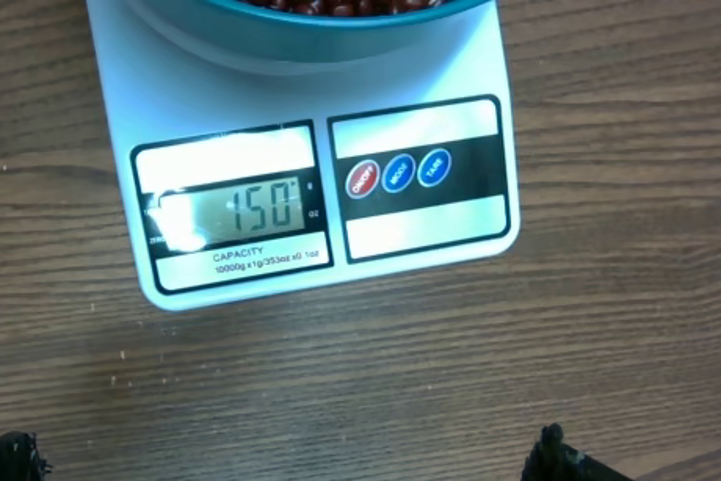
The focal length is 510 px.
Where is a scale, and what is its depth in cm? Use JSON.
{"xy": [322, 174], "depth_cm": 19.2}
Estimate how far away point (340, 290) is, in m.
0.213
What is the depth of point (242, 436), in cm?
21.1
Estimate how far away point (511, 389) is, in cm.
22.1
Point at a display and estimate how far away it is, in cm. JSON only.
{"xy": [251, 210], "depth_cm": 19.1}
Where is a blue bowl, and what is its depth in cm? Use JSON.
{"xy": [262, 33], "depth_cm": 12.3}
